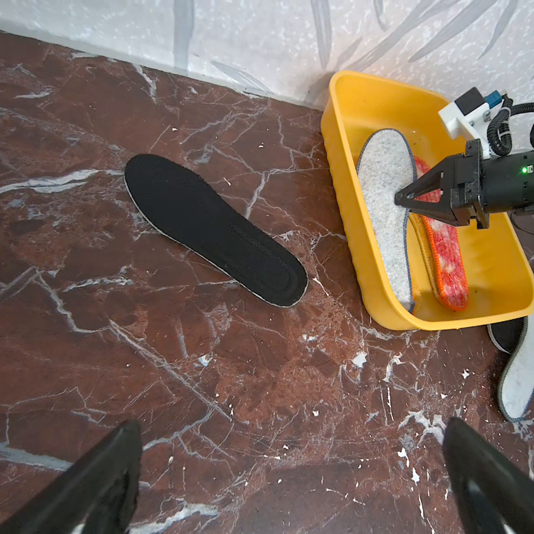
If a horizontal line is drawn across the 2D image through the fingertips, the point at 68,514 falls below it.
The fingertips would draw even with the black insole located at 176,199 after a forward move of 10.5 inches.
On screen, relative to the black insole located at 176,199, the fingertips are lower.
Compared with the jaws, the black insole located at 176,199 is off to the left.
